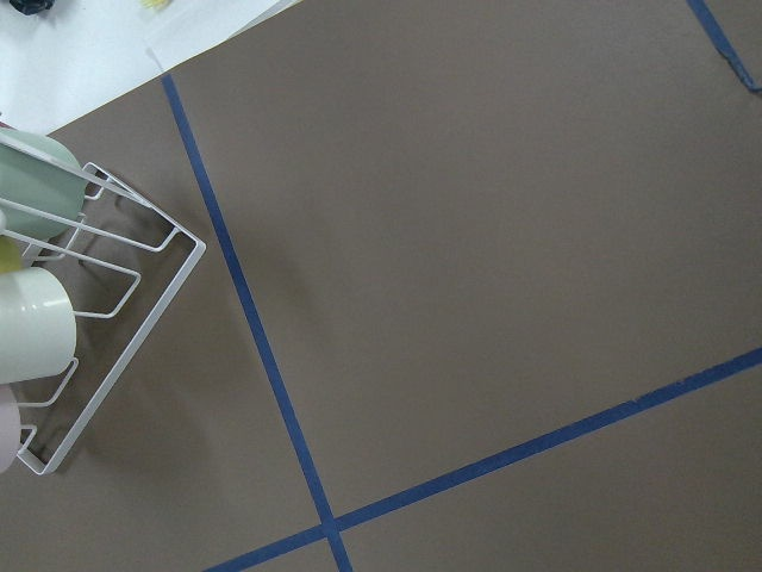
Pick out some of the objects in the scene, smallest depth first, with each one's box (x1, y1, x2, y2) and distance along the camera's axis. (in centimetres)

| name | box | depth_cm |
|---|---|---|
| white mug | [0, 267, 76, 384] | 34.8 |
| light green mug | [0, 128, 87, 241] | 35.3 |
| white mug | [0, 385, 20, 473] | 36.0 |
| yellow object | [0, 236, 21, 274] | 38.0 |
| white wire dish rack | [0, 133, 206, 475] | 47.5 |
| white paper sheet | [0, 0, 298, 133] | 63.1 |

